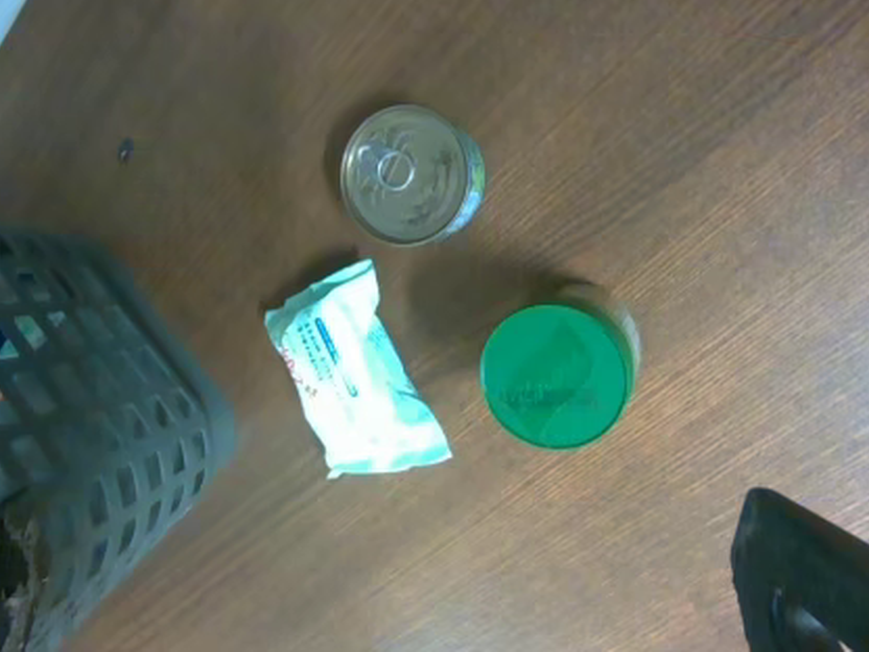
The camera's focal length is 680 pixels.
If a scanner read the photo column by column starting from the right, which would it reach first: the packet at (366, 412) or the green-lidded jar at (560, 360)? the green-lidded jar
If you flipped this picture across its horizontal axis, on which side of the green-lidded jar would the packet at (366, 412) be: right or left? left
